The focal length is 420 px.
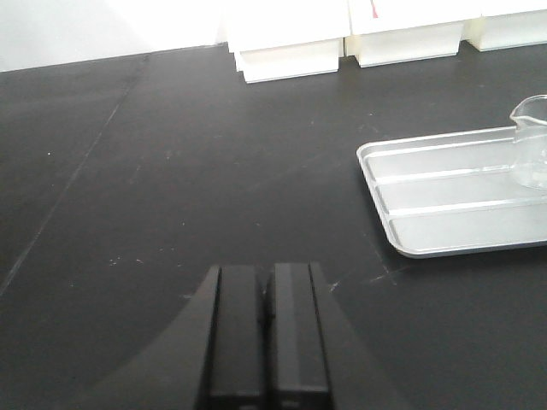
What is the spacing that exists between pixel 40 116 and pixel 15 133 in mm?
49

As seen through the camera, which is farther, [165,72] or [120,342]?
[165,72]

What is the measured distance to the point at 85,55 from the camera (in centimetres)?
77.8

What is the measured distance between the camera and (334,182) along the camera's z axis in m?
0.376

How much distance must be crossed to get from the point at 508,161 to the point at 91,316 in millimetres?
352

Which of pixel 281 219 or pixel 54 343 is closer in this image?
pixel 54 343

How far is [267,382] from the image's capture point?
76mm

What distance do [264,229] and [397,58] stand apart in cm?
35.5

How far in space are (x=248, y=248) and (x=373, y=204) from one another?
0.358 ft

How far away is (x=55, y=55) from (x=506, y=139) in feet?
2.453

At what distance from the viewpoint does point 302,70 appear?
0.577 metres

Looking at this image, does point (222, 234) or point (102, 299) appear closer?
point (102, 299)

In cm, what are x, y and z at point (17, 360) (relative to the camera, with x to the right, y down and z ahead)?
(-15.7, 11.0, 26.7)

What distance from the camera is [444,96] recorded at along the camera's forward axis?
1.569ft

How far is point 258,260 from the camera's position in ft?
1.021

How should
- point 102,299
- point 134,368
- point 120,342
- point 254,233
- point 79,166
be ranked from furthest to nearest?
point 79,166, point 254,233, point 102,299, point 120,342, point 134,368

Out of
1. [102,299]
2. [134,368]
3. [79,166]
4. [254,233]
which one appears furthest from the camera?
[79,166]

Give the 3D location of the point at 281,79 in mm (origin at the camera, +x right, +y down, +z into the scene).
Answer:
(22, -151, 586)

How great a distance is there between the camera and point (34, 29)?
2.443 feet

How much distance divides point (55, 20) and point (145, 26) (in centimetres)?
15.4

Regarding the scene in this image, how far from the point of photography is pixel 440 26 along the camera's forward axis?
0.534 m

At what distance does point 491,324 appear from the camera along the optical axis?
247 mm

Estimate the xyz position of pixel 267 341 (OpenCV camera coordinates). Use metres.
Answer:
(0.000, 0.033, 0.090)
